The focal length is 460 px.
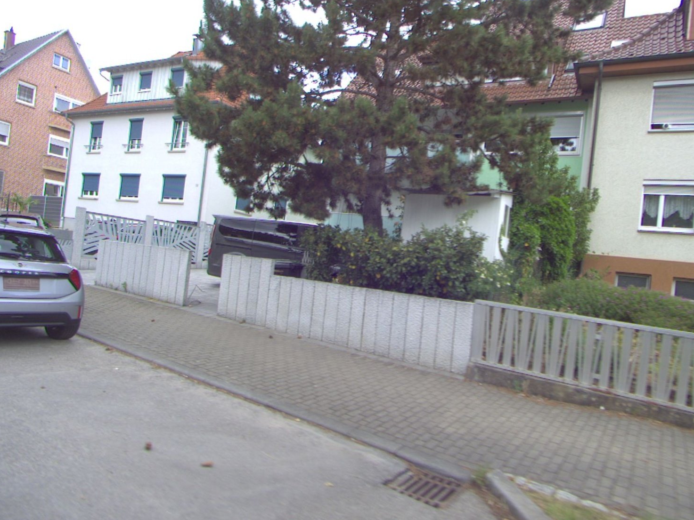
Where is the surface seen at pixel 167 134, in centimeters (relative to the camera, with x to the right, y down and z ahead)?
(-903, -611, 2443)

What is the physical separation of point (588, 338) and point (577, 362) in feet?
3.17

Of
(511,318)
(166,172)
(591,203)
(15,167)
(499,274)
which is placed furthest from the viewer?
(15,167)

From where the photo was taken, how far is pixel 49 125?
113ft

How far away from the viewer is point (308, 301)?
805cm

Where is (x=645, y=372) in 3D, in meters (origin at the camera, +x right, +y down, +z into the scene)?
(3.49, 1.26, 5.16)

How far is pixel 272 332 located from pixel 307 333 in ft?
2.16

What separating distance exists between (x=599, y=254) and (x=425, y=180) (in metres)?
8.88

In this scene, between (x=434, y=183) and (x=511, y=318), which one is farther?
(x=434, y=183)

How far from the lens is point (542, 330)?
5.84 m

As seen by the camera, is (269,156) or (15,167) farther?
(15,167)

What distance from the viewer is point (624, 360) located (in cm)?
530

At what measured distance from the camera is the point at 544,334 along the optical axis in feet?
19.2

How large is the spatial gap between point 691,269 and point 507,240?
7672 mm

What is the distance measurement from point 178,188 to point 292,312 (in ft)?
58.6

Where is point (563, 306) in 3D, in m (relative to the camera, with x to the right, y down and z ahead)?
(3.72, 0.78, 7.73)

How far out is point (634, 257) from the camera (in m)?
13.3

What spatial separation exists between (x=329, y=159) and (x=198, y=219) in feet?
55.1

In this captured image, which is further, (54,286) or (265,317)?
(265,317)

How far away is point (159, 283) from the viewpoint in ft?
34.1

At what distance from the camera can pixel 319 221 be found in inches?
331

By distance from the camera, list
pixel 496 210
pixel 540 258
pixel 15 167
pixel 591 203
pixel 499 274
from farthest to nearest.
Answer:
pixel 15 167 → pixel 591 203 → pixel 540 258 → pixel 496 210 → pixel 499 274

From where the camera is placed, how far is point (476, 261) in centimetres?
687
